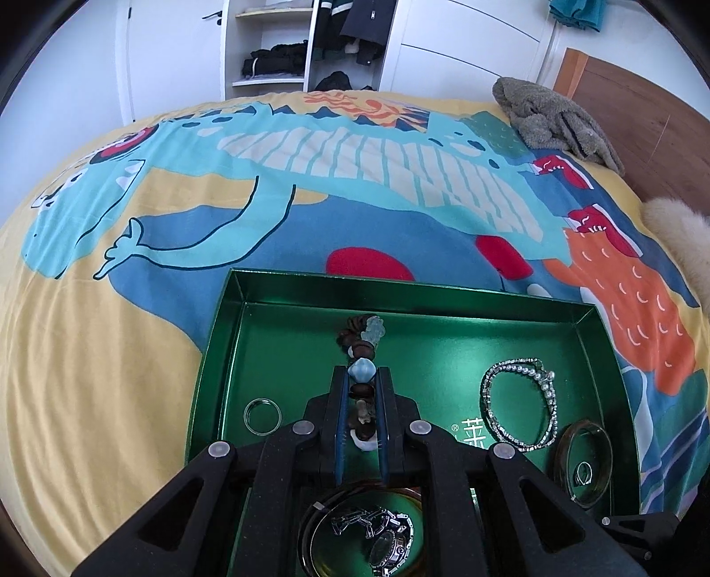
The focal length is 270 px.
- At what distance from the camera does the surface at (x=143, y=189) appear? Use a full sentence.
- The surface at (x=143, y=189) sits 23.5 cm from the camera.
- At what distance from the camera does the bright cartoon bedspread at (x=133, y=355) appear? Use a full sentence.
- The bright cartoon bedspread at (x=133, y=355) sits 12.9 cm from the camera.
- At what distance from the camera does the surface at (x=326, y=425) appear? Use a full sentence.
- The surface at (x=326, y=425) sits 8.2 cm from the camera.
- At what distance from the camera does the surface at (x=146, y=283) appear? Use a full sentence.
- The surface at (x=146, y=283) sits 16.0 cm from the camera.
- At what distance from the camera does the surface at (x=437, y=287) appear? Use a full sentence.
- The surface at (x=437, y=287) sits 16.3 cm from the camera.
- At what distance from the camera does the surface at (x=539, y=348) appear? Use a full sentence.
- The surface at (x=539, y=348) sits 18.5 cm from the camera.
